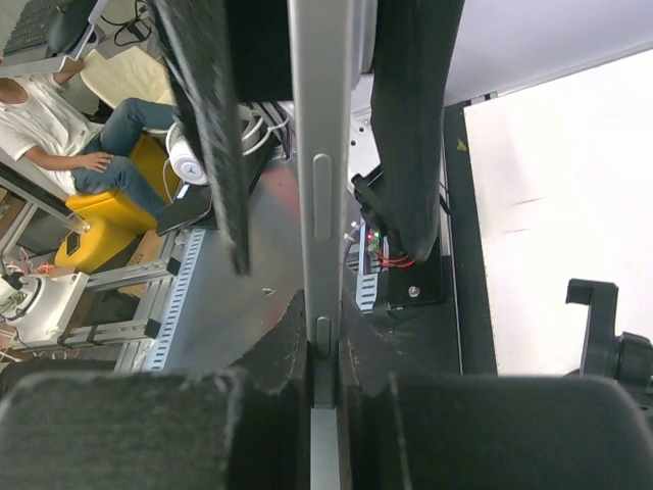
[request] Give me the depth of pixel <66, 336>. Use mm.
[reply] ~768 millimetres
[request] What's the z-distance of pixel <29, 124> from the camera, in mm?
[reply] ~1898 millimetres
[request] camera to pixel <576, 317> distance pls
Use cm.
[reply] ~40.1 centimetres
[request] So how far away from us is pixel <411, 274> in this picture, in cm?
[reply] ~50.5 centimetres
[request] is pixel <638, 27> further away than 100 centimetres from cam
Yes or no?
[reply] No
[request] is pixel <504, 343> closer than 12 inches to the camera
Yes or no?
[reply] No
